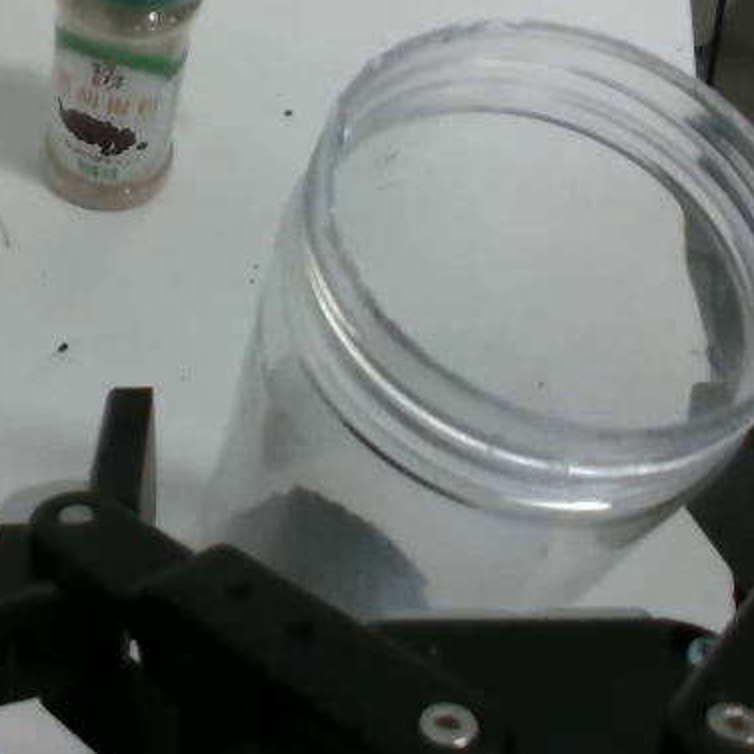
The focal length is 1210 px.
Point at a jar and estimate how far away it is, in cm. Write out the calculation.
Location: (471, 431)
Endpoints: (280, 231), (735, 444)
Span in the image = √((735 − 280)² + (444 − 231)²) = 502 px
Real span ≈ 5.7 cm
Distance from the camera = focal length × real span / span in the image = 1210 × 5.7 / 502 = 13.7 cm
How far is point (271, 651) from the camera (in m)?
0.11
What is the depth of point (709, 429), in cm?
13.3
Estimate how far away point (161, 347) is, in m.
0.33
